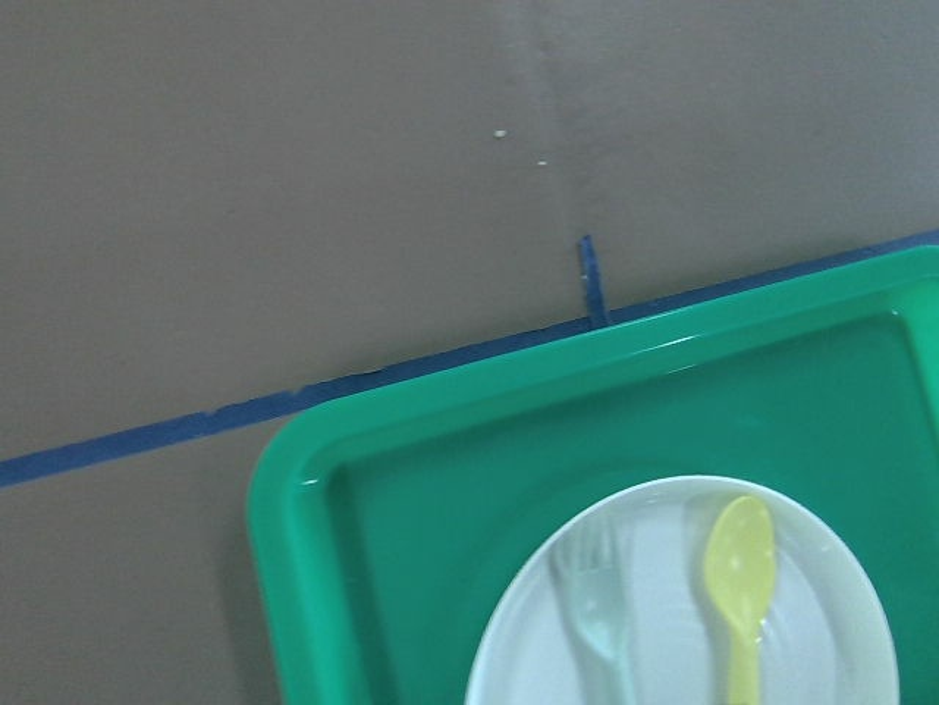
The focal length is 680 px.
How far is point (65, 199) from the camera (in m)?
0.276
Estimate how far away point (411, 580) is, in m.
0.281
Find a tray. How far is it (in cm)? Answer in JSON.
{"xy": [427, 501], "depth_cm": 28.5}
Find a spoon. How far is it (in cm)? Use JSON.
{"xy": [741, 580], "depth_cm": 29.9}
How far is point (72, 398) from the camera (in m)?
0.270
